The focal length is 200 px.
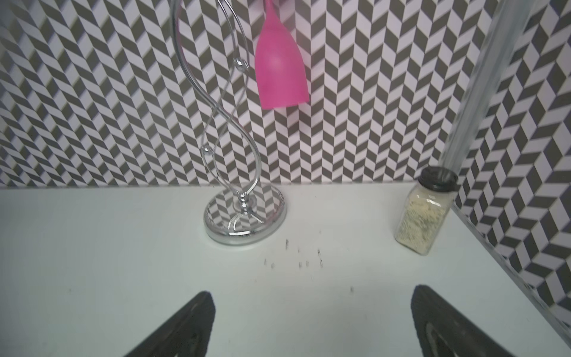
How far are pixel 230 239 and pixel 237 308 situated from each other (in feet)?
0.33

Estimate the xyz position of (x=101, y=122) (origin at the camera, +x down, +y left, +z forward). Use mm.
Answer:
(-119, 408, 433)

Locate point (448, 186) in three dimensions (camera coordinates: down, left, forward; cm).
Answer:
(0.6, -20.1, 25.3)

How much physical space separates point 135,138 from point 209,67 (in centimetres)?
23.5

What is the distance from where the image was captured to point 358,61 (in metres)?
0.37

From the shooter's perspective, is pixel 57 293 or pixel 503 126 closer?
pixel 57 293

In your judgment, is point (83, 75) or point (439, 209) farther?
point (83, 75)

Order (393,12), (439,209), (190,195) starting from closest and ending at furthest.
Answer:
(439,209), (393,12), (190,195)

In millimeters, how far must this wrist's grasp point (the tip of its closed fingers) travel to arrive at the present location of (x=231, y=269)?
218

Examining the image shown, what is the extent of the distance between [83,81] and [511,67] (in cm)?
77.4

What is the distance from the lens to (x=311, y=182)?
0.49 meters

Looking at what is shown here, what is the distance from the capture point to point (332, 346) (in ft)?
0.70

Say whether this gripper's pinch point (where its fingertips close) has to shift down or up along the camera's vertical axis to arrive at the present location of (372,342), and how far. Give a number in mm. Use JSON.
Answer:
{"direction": "down", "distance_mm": 114}

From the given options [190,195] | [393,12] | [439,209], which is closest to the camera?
[439,209]

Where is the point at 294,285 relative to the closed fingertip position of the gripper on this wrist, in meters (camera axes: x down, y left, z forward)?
(0.077, -0.006, 0.171)

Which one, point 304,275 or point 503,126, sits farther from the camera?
point 503,126

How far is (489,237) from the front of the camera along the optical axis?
389 millimetres

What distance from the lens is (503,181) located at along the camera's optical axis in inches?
14.06

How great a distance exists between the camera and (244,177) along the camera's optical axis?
0.50 meters

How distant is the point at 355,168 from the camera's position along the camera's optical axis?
0.47 metres

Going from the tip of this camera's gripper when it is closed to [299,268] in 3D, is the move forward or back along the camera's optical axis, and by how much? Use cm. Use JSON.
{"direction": "forward", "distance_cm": 19.2}

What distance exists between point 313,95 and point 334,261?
0.29 m

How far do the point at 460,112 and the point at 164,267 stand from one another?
23.44 inches

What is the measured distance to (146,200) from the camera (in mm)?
424

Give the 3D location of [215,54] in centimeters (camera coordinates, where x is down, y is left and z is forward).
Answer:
(-21.7, 13.6, 36.6)

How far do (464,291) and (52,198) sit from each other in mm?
777

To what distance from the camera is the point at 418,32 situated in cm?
34.2
